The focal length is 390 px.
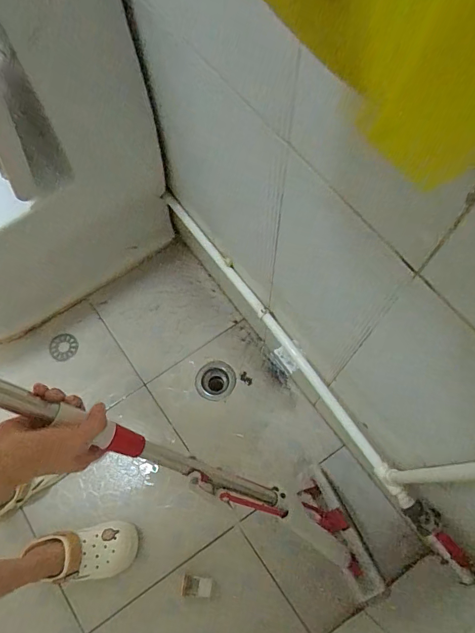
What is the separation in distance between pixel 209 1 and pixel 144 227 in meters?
0.626

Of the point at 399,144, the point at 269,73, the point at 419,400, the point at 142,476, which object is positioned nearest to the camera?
the point at 399,144

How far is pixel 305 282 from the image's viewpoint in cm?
62.1

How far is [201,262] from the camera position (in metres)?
1.085

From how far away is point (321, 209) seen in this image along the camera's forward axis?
490 mm

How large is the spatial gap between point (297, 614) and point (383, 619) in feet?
0.554

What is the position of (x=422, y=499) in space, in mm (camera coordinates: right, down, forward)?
(313, 315, 632)

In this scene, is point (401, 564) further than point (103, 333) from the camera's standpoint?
No

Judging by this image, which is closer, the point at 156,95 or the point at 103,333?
the point at 156,95

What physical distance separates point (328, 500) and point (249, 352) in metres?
0.407

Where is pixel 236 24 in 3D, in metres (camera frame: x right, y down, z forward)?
(-0.004, -0.264, 0.415)

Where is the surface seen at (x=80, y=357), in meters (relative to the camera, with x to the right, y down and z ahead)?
(-0.417, 0.116, 0.999)

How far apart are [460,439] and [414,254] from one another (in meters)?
0.318

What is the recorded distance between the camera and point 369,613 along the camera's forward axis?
27.84 inches

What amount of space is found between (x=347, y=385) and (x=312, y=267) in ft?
0.801

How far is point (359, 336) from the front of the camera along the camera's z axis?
564 mm

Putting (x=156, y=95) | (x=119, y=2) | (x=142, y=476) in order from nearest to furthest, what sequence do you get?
(x=119, y=2)
(x=156, y=95)
(x=142, y=476)

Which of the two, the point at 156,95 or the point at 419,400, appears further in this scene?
the point at 156,95

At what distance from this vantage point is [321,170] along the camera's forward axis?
1.464 ft

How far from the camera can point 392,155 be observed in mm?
364

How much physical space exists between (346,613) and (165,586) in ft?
1.276

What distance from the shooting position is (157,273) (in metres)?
1.074

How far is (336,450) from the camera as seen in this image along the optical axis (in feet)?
2.851
